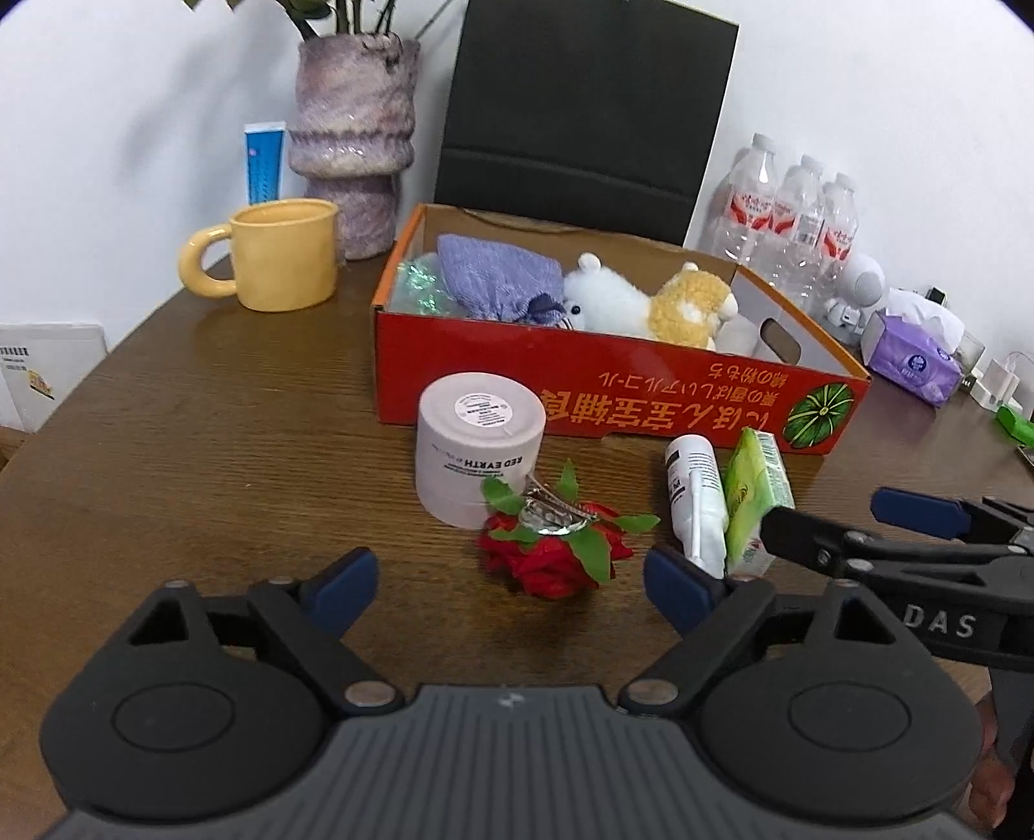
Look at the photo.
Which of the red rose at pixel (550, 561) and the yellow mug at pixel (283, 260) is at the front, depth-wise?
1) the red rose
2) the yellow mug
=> 1
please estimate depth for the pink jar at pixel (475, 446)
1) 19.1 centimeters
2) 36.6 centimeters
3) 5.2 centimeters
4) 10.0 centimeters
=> 1
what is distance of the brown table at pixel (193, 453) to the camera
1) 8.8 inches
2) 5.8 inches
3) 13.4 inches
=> 1
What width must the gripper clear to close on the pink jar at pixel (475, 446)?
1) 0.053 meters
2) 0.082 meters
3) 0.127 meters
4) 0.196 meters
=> 1
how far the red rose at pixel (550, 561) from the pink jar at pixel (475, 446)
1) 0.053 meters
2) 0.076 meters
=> 1
